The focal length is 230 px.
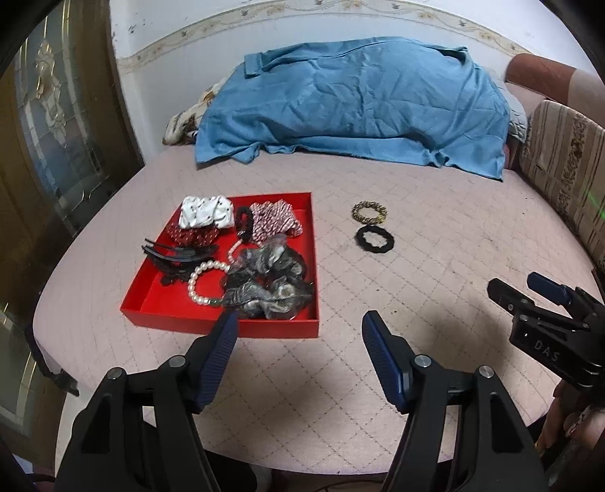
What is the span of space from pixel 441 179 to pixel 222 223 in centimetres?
48.6

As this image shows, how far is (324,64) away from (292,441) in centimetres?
89.7

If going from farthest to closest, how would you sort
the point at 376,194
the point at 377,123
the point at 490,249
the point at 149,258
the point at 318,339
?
1. the point at 377,123
2. the point at 376,194
3. the point at 490,249
4. the point at 149,258
5. the point at 318,339

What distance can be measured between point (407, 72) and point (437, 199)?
1.260 feet

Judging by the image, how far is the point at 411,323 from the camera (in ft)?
0.743

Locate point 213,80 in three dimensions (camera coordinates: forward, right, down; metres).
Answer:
(0.753, -0.380, -0.759)

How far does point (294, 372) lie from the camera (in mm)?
200

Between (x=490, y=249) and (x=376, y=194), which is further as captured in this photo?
(x=376, y=194)

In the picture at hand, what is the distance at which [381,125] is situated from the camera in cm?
52.9

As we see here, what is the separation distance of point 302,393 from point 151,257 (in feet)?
0.782

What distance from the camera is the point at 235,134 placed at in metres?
0.590

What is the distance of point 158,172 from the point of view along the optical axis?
1.974ft

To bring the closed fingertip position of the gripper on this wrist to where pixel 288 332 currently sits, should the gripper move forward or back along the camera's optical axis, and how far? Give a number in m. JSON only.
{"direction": "forward", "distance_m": 0.086}

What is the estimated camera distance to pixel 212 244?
0.993 feet

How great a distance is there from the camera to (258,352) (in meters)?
0.216

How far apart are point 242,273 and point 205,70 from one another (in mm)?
1020

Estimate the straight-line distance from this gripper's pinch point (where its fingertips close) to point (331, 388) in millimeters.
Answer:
109

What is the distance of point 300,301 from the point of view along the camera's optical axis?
0.680 feet

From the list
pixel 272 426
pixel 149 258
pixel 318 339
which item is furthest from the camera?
pixel 149 258

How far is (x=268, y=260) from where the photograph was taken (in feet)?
0.778

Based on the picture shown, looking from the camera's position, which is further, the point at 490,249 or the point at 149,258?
the point at 490,249

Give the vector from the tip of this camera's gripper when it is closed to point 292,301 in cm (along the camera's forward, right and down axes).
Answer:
(7.3, -0.7, 0.7)

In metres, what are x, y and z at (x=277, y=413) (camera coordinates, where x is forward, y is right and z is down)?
(0.173, -0.021, 0.144)

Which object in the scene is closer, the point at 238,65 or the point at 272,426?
the point at 272,426

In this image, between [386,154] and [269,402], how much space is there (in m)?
0.596

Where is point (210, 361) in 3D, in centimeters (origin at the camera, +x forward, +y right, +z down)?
(7.5, -3.4, 4.0)

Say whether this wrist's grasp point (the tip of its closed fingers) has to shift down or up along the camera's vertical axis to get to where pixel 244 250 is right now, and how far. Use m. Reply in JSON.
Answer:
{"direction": "up", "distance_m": 0.038}
